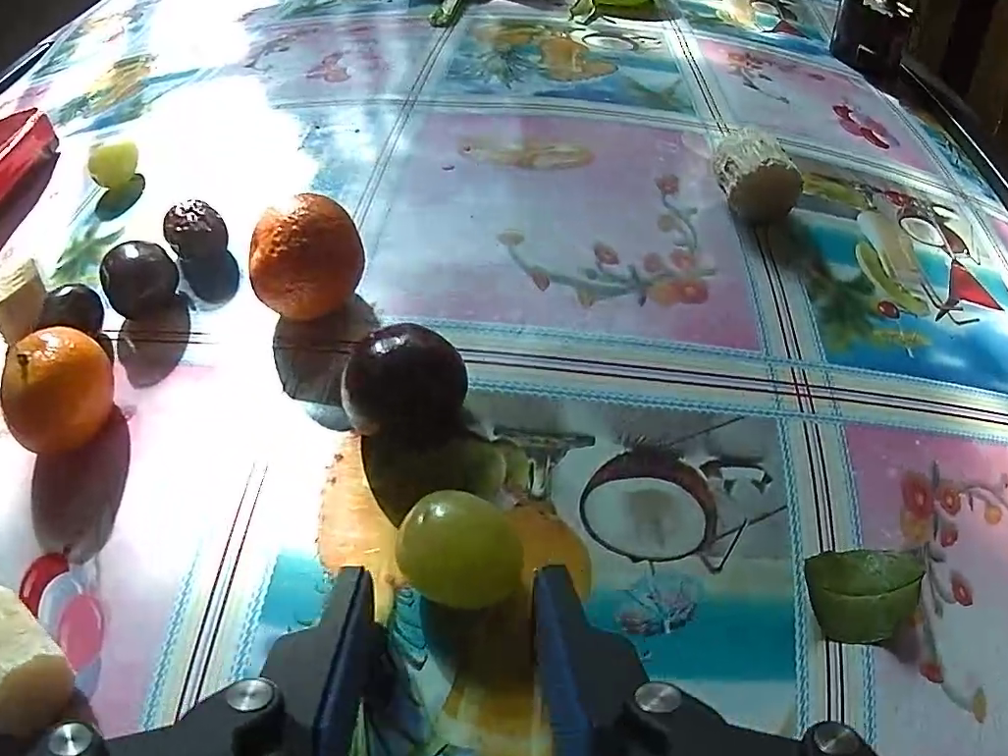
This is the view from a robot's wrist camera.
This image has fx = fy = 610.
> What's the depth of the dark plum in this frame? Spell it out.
Fourteen centimetres
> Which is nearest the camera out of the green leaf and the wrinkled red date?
The green leaf
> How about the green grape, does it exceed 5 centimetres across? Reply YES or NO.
NO
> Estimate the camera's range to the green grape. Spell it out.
Eleven centimetres
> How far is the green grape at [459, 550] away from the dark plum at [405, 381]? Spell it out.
Four centimetres
